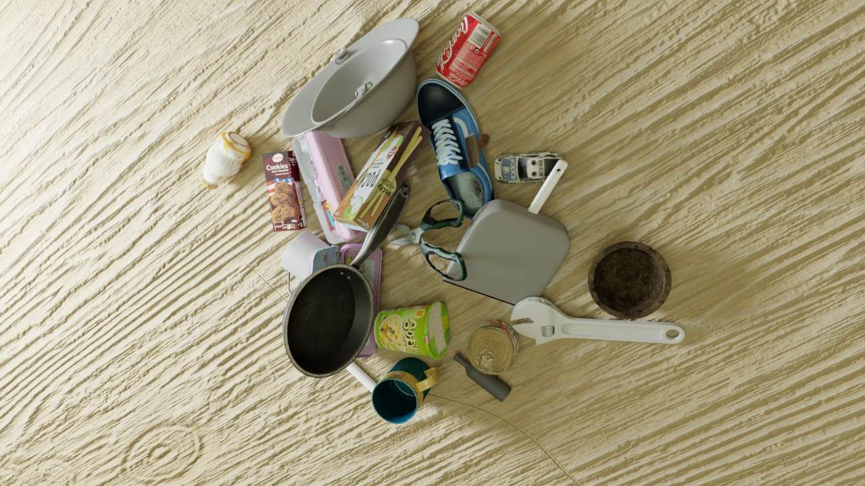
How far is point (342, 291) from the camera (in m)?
0.995
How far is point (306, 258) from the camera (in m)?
1.063
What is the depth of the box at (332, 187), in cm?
107.2
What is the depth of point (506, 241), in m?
0.956
